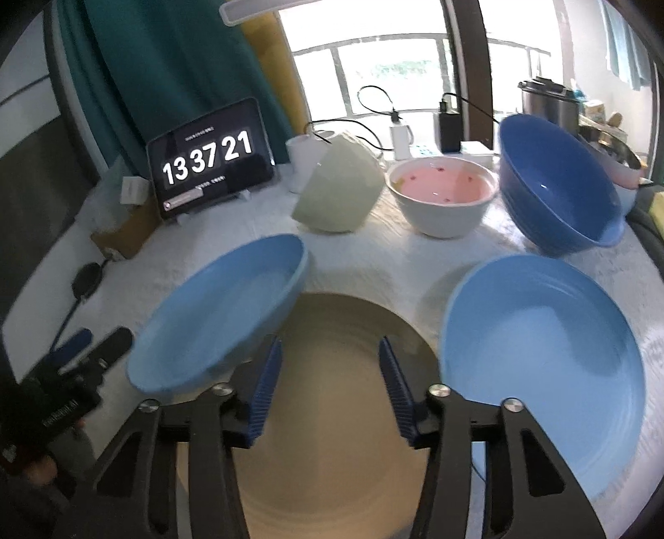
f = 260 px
Operator: i need the depth for the blue plate located at <219, 313>
Measure in cm. A rough figure will do. Don't use digits.
Robot: Twenty-four centimetres
Operator: i need the depth for the point at <273, 83>
Measure in cm. A rough figure will do. Don't use digits.
Robot: Thirty-five centimetres
Operator: i need the depth for the point at <401, 94>
Measure in cm. A rough figure will do. Don't use digits.
Robot: One hundred fifty-six centimetres
Operator: i need the depth for the cream plate located at <332, 418>
Measure in cm. A rough figure will do. Don't use digits.
Robot: Sixteen centimetres
Operator: i need the depth for the point at <268, 153>
Measure in cm. A rough figure will do. Don't use digits.
Robot: Forty-one centimetres
Operator: i need the depth for the tipped cream bowl located at <341, 187>
Measure in cm. A rough figure will do. Don't use digits.
Robot: Twenty-three centimetres
Operator: Work out how far the point at <375, 436> is from the camera's viewpoint. Measure in cm. A rough figure will do. Don't use digits.
Robot: Fourteen centimetres
Operator: Which object lies further away from the lens, the point at <430, 80> or the point at <404, 313>?
Robot: The point at <430, 80>
